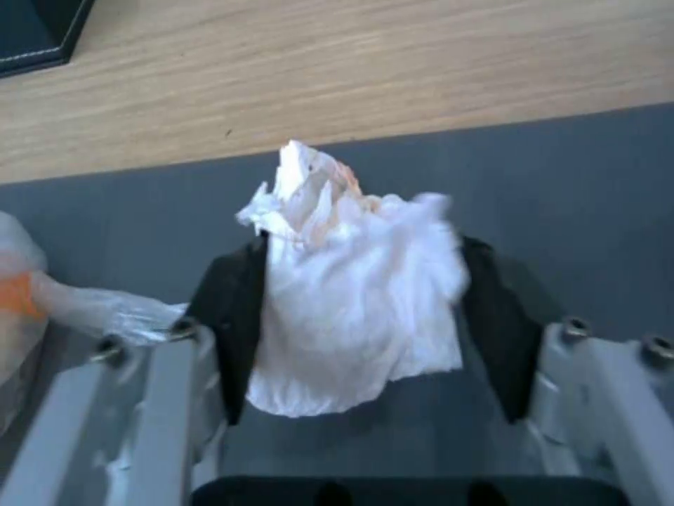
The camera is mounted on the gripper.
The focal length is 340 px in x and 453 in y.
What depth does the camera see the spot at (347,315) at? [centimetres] about 11 cm
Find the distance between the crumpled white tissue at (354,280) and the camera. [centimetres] about 11 cm
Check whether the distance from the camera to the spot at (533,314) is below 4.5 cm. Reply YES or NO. NO
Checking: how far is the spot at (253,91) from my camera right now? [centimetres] about 22 cm
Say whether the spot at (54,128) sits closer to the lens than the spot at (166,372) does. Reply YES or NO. NO
